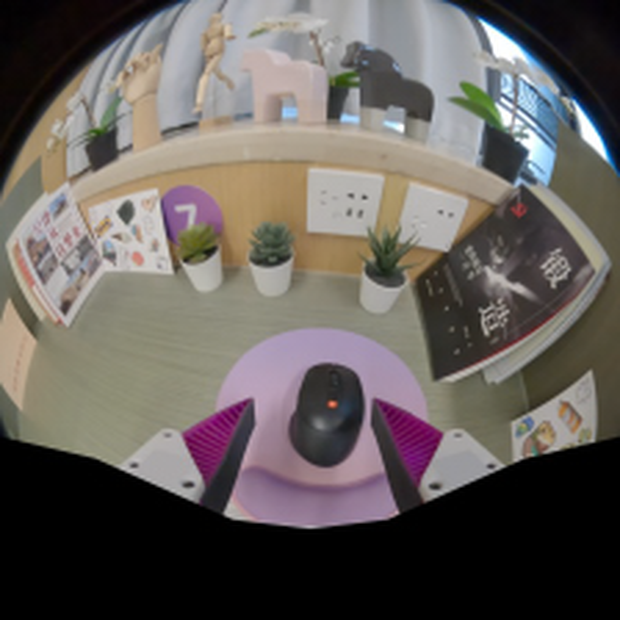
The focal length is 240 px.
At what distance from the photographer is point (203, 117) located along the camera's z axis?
1.005ft

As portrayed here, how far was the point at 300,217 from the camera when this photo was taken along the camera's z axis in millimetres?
301

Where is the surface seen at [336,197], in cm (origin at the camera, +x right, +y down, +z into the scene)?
(3.1, -13.4, 27.0)

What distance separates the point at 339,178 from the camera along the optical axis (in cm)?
25.1

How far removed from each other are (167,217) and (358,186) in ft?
0.924

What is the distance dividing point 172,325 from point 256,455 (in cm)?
20.9

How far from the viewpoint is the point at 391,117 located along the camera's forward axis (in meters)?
0.444

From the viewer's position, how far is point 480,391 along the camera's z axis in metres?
0.247

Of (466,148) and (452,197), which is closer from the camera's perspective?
(452,197)

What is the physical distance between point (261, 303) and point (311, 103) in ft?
0.937

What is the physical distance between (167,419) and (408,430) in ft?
0.810

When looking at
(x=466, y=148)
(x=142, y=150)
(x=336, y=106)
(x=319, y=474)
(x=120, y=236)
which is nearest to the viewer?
(x=319, y=474)

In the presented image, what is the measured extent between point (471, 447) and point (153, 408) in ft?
0.988

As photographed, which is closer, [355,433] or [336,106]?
[355,433]

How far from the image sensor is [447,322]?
0.275 m

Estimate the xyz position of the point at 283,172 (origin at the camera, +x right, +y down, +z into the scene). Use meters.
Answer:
(-0.032, -0.162, 0.255)

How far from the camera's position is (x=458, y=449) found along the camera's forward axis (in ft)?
0.253

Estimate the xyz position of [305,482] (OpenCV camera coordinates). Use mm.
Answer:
(-4, 159, 180)

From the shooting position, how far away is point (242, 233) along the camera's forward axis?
327 mm

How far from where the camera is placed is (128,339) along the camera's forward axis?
278 millimetres

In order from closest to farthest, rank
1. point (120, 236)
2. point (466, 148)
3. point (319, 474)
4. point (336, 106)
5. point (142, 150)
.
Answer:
point (319, 474) < point (142, 150) < point (120, 236) < point (336, 106) < point (466, 148)

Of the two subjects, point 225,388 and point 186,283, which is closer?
point 225,388

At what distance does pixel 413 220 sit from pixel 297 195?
152mm
